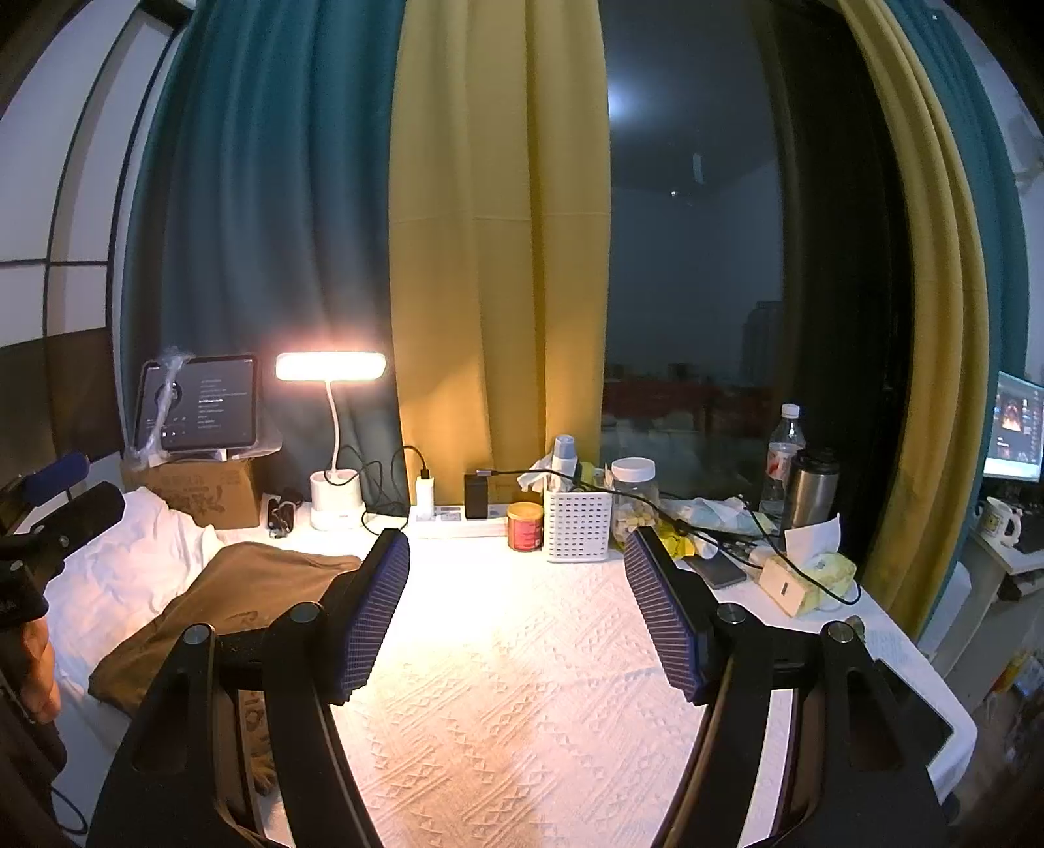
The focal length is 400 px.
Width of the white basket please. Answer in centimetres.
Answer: 9.3 cm
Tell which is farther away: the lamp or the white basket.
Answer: the lamp
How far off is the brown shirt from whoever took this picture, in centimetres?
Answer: 40.1 cm
